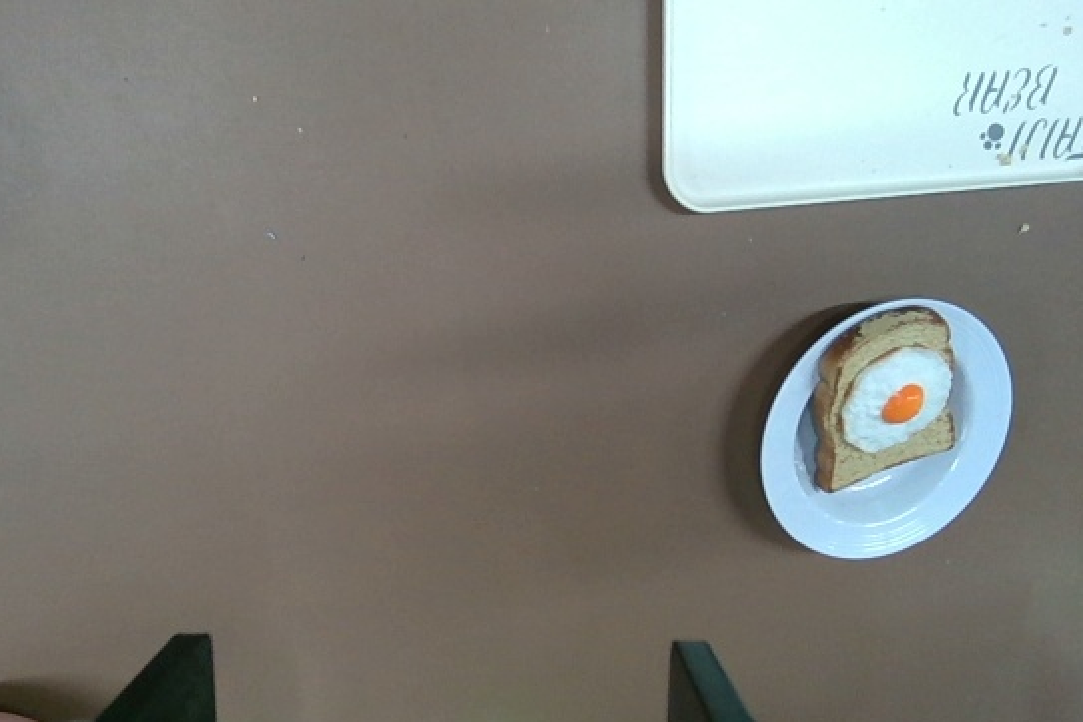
(1) What's the camera's distance to the egg toast at pixel (866, 403)?
[a] 98.3 cm
[b] 19.8 cm
[c] 57.7 cm
[d] 33.8 cm
Solution: c
(2) More than 10 cm wide: is that true of the plate at pixel (892, 511)?
[a] Yes
[b] No
Solution: a
(3) What's the depth of the toast slice at pixel (842, 463) in this frame?
[a] 61.1 cm
[b] 28.4 cm
Solution: a
(4) Not the length, the width: how wide is the egg toast at pixel (866, 403)?
[a] 1.2 cm
[b] 2.5 cm
[c] 5.1 cm
[d] 10.4 cm
Solution: d
